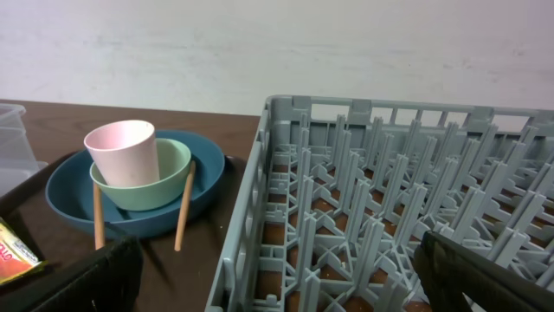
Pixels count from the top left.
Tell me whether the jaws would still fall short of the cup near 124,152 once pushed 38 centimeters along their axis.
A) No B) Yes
A)
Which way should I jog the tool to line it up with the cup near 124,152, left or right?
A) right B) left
B)
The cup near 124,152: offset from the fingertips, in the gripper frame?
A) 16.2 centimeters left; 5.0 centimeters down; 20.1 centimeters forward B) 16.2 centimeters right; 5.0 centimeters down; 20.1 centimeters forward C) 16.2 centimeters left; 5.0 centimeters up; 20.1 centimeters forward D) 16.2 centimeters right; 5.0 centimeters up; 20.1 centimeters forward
A)
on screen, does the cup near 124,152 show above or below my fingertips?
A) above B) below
A)
